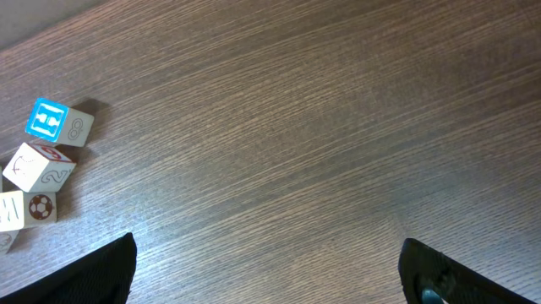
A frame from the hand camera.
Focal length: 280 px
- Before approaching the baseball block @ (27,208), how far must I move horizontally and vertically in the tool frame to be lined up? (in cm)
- left 18.9 centimetres, down 5.8 centimetres
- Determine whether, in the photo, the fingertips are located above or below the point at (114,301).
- above
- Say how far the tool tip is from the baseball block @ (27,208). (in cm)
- 22.2 centimetres
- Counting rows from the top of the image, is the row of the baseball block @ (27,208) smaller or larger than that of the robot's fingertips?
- smaller
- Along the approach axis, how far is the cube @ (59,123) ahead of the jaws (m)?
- 0.132 metres
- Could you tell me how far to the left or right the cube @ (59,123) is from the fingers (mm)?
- left 166 millimetres
